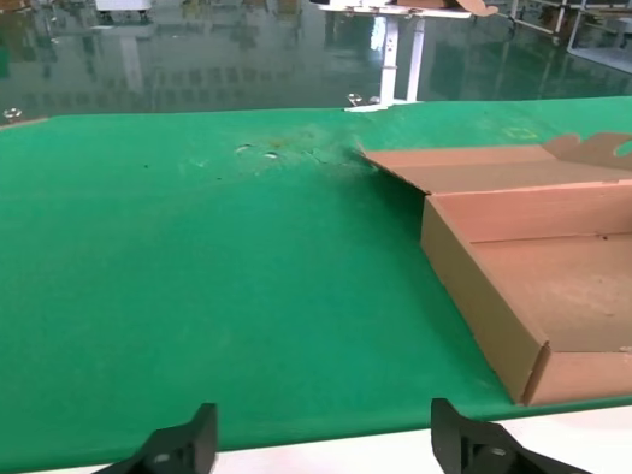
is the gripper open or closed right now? The gripper is open, with its two jaws well apart.
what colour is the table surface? Green
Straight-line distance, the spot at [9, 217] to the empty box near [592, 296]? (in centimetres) 51.5 centimetres.
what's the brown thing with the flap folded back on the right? An open cardboard box
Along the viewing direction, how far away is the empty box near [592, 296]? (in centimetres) 37.5 centimetres.
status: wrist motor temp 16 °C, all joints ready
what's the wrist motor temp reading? 16 °C
